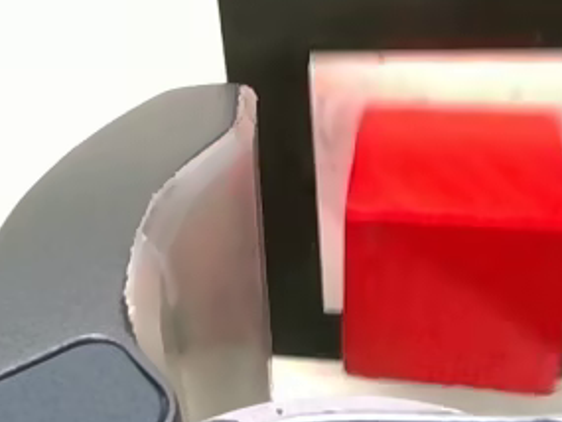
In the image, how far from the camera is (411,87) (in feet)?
0.528

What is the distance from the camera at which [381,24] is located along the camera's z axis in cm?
15.4

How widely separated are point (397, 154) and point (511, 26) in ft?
0.110

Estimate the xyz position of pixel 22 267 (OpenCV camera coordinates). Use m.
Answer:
(-0.028, 0.006, 0.083)

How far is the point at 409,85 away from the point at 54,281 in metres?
0.100

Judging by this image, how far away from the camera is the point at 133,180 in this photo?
3.67 inches

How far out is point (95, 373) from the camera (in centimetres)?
7.1

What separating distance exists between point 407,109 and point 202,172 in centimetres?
7.8

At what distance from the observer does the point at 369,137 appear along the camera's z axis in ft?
0.516

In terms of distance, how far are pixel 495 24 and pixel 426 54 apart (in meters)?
0.014

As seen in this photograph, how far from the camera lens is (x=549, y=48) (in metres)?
0.152

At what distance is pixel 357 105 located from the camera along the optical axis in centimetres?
16.5

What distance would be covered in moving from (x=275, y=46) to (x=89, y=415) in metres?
0.107

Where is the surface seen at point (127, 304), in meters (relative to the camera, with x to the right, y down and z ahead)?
(-0.016, 0.009, 0.078)

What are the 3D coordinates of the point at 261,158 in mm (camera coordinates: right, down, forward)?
(-5, -12, 177)

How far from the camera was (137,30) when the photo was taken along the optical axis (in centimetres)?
16.3

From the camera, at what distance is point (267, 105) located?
169 mm
